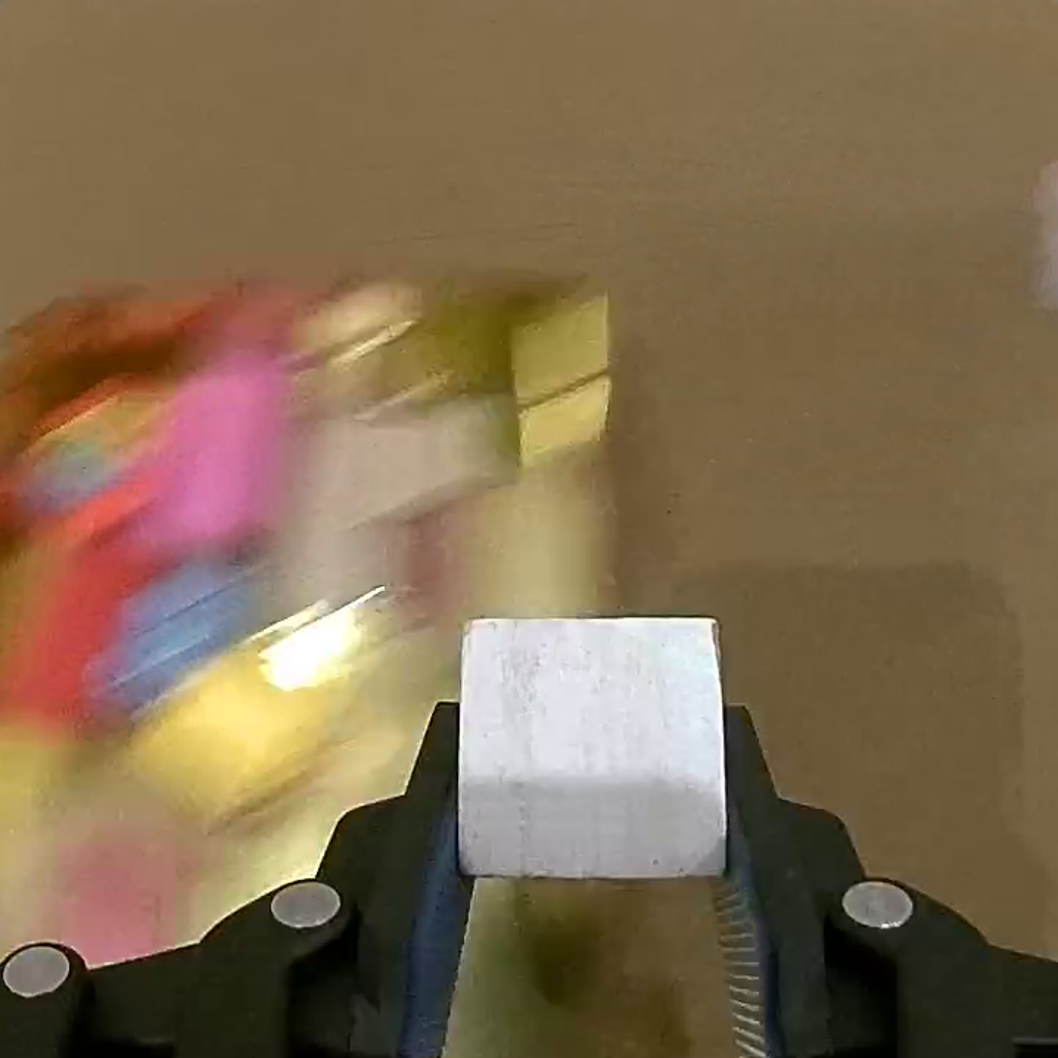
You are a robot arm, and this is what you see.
What's the grasp width for the white block at pixel (594, 747)? Measure in cm. Just the number. Answer: 3.1
The white block at pixel (594, 747) is how far from the camera? Measure in cm. Just the number. Answer: 10.2
From this vantage point, how far off is the wooden table at pixel (896, 460)? Measure in cm. Just the number. Answer: 26.1
